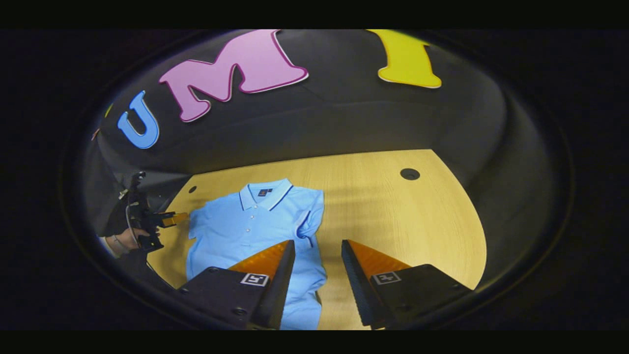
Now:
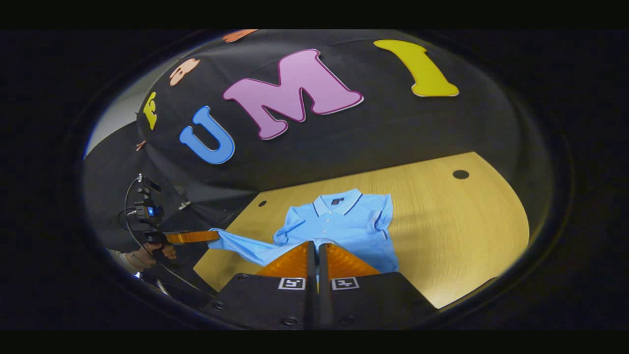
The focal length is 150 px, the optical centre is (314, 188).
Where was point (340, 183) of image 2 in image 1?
[270, 170]
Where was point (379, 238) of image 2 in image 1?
[303, 246]
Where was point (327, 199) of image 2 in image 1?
[254, 189]
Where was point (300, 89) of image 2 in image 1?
[234, 66]
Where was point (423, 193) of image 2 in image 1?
[363, 193]
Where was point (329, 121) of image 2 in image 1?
[258, 101]
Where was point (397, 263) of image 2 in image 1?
[325, 274]
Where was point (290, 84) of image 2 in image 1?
[225, 61]
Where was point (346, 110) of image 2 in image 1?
[282, 88]
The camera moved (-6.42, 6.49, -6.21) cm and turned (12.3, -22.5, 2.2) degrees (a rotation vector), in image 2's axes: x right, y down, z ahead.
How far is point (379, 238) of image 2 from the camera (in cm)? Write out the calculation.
Match in image 1: (303, 246)
Lens distortion: too large to triangulate
Depth ~ 31.2 cm
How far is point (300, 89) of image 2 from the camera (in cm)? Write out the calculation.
Match in image 1: (234, 66)
Lens distortion: too large to triangulate
Depth ~ 31.7 cm
